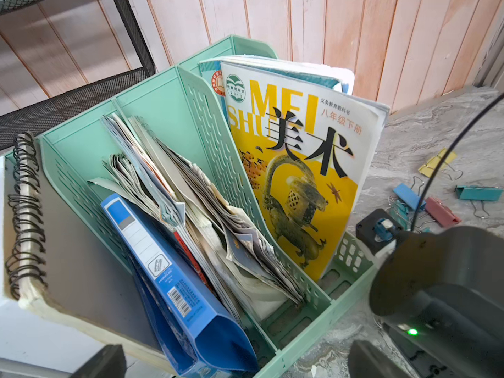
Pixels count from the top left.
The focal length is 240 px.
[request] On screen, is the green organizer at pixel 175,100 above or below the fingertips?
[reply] Above.
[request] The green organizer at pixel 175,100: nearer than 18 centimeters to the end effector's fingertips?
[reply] No.
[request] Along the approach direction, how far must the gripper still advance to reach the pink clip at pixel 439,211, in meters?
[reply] ~0.279 meters.
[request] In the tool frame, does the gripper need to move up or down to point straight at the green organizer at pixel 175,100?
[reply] Up.
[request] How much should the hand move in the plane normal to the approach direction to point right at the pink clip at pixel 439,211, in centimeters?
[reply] Right by 32.4 centimeters, down by 7.8 centimeters.
